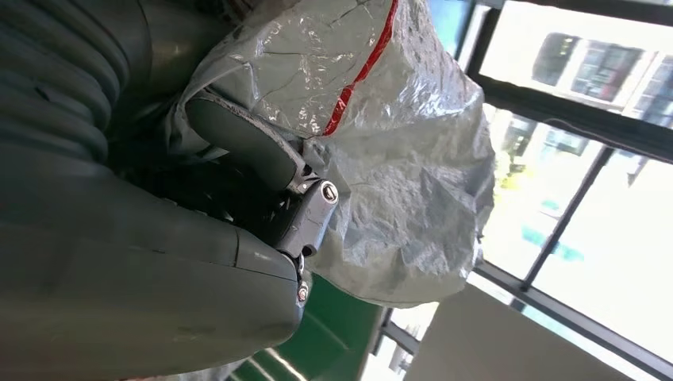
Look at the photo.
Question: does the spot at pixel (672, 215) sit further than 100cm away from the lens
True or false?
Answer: true

